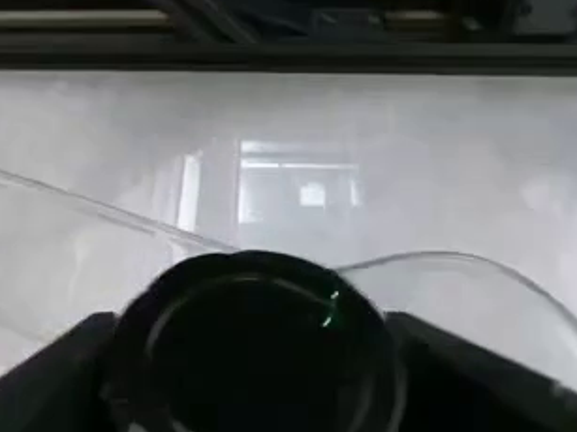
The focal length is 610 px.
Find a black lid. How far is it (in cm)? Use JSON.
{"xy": [256, 370], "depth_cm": 8.5}
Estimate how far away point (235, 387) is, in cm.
8.4
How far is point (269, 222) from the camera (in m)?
0.255
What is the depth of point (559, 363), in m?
0.211
